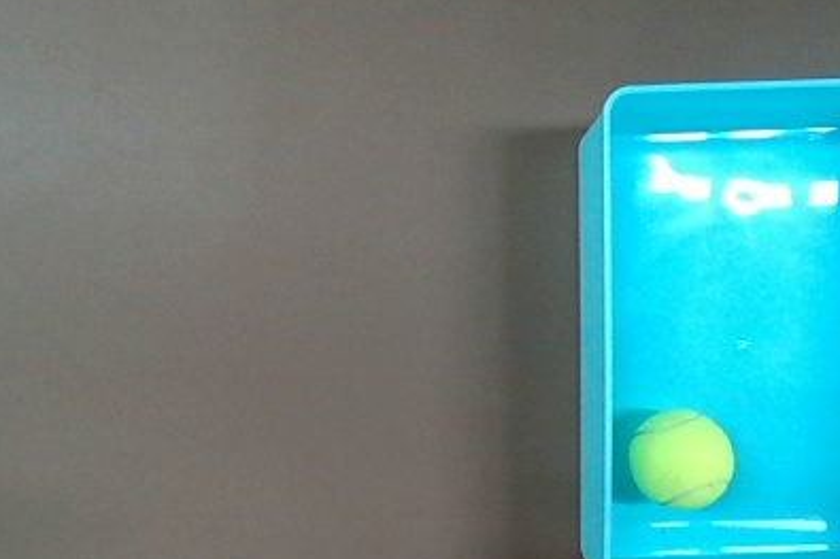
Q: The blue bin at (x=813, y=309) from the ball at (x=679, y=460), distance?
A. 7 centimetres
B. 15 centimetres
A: B
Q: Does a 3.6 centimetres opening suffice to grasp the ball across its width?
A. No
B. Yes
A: A
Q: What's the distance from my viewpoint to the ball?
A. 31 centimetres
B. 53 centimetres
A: B
